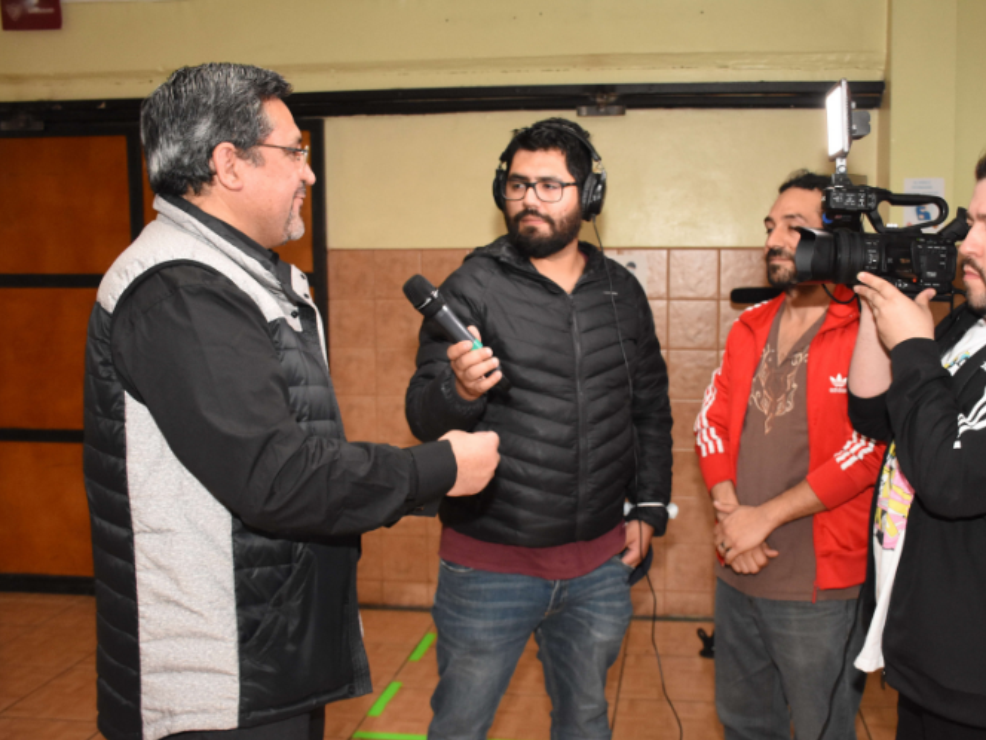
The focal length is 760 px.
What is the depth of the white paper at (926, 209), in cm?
307.2
